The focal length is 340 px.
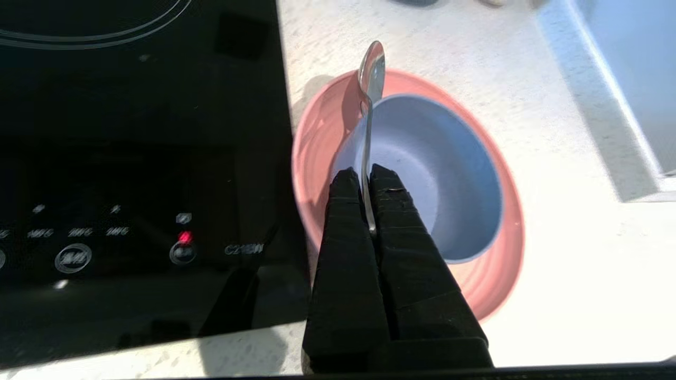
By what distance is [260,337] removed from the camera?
18.4 cm

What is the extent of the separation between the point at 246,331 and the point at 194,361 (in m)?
0.03

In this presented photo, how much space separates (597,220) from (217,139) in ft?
1.26

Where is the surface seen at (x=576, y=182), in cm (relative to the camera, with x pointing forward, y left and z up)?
(37.1, -26.2, 1.5)

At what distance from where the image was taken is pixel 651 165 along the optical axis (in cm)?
37.7

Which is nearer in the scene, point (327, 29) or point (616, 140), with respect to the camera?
point (327, 29)

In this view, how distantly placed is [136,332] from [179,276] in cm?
3.0

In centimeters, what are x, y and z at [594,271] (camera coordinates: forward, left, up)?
(32.6, -24.7, -7.2)

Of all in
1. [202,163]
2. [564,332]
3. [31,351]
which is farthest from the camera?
[564,332]

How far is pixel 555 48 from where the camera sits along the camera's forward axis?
1.534ft

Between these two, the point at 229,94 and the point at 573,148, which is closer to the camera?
the point at 229,94

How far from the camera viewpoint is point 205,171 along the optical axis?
199 millimetres

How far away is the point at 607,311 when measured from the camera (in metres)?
0.31

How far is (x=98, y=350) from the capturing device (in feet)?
0.50

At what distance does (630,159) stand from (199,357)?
47.9cm

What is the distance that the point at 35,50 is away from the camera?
7.29 inches

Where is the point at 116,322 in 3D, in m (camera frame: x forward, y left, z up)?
(0.158, 0.102, -0.058)

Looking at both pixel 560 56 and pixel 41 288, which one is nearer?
pixel 41 288

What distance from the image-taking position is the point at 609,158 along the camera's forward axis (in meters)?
0.41

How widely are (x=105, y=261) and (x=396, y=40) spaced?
0.30 m

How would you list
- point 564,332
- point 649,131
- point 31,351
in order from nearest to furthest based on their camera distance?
point 31,351 < point 564,332 < point 649,131

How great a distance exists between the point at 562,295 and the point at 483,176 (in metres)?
0.15

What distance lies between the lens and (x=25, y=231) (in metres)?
0.15
